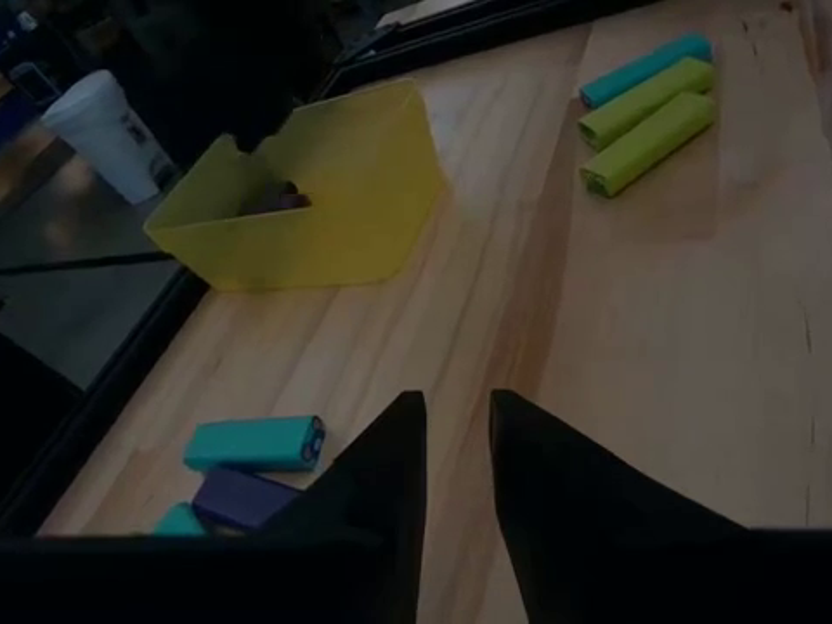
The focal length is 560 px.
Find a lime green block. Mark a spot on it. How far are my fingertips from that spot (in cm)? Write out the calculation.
Where the fingertips would meet: at (459, 415), depth ~ 11.0 cm
Lime green block: at (609, 122), depth ~ 32.3 cm
Forward = object depth - fingertip depth = 32.3 - 11.0 = 21.3 cm
Right of the fingertips ~ 10.6 cm
Down from the fingertips ~ -13.2 cm
Straight-line distance = sqrt(forward**2 + right**2 + down**2) = sqrt(21.3**2 + 10.6**2 + (-13.2)**2) = 27.2 cm
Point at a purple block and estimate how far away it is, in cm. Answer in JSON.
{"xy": [240, 500], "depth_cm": 25.5}
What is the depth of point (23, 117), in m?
3.924
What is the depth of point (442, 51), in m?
0.514
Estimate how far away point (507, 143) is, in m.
0.382
